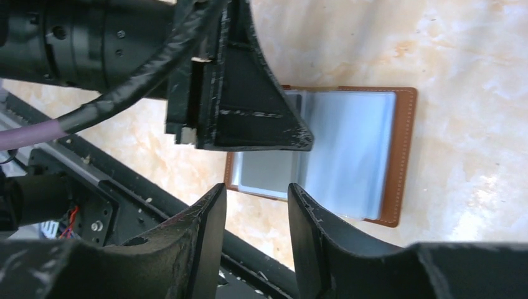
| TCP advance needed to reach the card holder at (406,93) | 3.2 in |
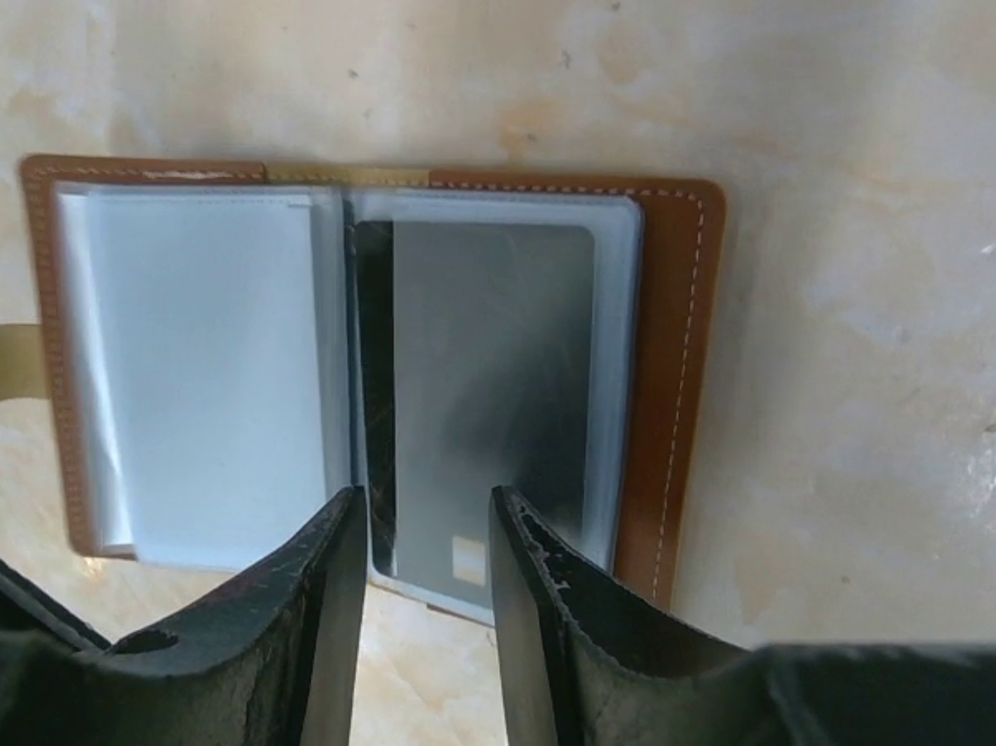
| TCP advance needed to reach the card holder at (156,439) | 1.0 in |
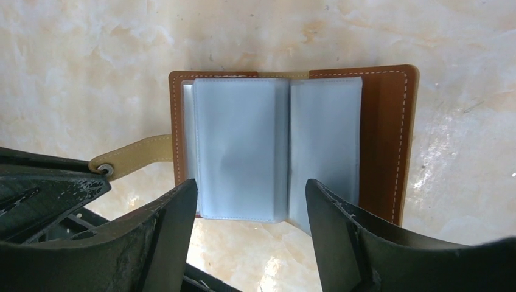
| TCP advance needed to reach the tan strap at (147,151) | 1.3 in |
